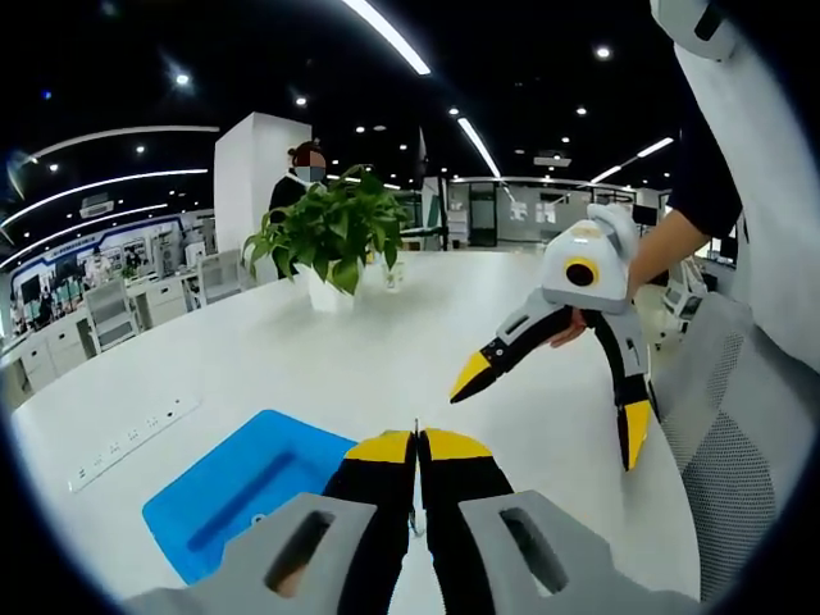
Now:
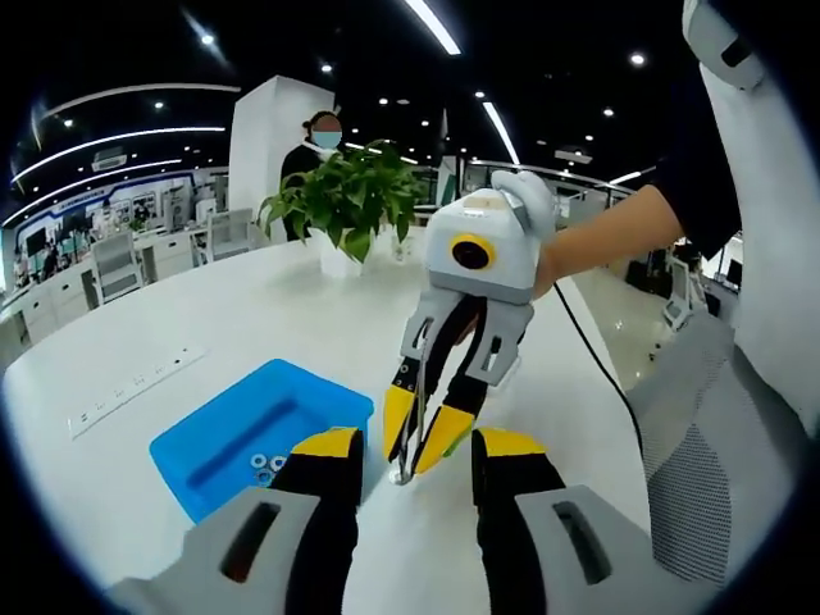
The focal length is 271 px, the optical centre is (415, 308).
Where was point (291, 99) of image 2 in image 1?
[269, 134]
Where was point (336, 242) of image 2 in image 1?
[323, 276]
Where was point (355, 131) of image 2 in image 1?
[335, 162]
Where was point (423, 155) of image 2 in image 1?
[405, 180]
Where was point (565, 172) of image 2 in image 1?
[547, 178]
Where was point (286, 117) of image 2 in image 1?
[266, 152]
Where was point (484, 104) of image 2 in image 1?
[459, 120]
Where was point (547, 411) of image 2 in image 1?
[567, 430]
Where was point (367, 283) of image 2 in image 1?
[360, 315]
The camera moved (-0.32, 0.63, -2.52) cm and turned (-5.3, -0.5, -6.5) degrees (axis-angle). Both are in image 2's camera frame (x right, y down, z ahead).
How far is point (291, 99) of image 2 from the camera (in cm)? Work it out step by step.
Same point in image 1: (269, 134)
Lens distortion: too large to triangulate
Estimated depth ≈ 229.5 cm
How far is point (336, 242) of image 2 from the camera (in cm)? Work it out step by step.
Same point in image 1: (323, 276)
Lens distortion: small
With the camera's turn undone = (323, 276) rotated by (5.3, 0.5, 6.5) degrees = (330, 240)
Shift in x = 330 - 336 = -6 px, too small to triangulate
Estimated depth ≈ 54.6 cm
